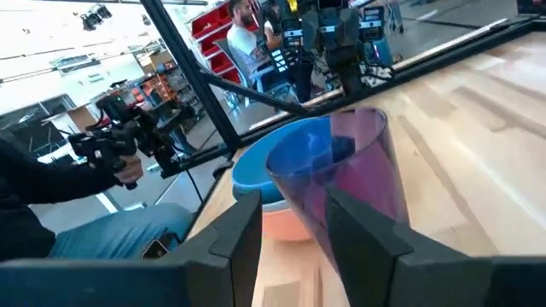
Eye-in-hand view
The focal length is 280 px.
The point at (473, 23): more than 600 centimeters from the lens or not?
No.

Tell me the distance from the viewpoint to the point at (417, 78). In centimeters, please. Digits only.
62.8

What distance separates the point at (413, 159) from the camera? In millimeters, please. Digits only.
381

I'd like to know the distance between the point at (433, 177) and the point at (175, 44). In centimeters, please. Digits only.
61.5

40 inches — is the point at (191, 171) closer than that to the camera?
Yes.

